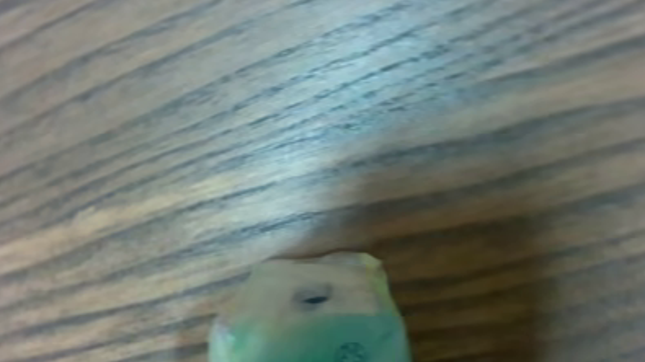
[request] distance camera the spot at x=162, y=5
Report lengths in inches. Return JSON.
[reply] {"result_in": 4.6}
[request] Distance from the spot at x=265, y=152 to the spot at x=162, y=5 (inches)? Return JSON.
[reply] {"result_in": 1.5}
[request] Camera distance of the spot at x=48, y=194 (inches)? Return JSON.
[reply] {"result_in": 4.8}
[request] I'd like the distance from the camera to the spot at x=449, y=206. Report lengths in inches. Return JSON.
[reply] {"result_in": 4.3}
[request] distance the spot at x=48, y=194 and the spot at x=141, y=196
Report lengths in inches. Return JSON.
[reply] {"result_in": 0.9}
